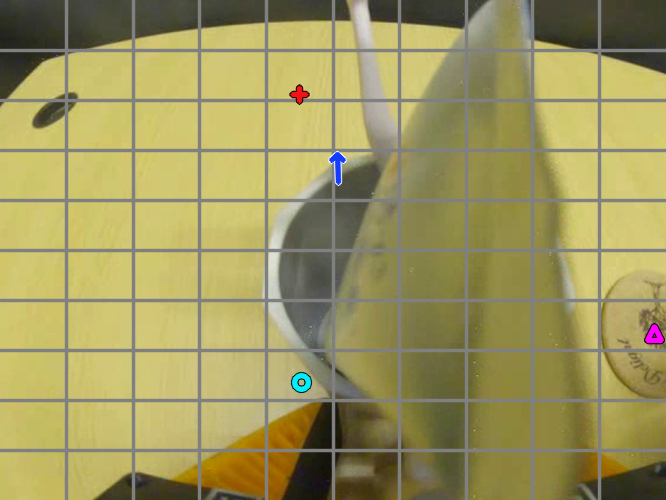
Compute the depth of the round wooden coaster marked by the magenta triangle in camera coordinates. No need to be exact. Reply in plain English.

The scene depth at the round wooden coaster marked by the magenta triangle is 177 mm.

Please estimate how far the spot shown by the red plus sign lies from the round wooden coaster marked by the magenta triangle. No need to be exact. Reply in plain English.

The distance of the spot shown by the red plus sign from the round wooden coaster marked by the magenta triangle is about 349 mm.

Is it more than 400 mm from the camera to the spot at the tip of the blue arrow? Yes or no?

no

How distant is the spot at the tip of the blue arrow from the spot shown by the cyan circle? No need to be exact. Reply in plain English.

The straight-line distance between the spot shown by the cyan circle and the spot at the tip of the blue arrow is 175 mm.

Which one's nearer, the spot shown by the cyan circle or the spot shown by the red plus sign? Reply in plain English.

Measured from the camera, the closer of the spot shown by the cyan circle and the spot shown by the red plus sign is the spot shown by the cyan circle.

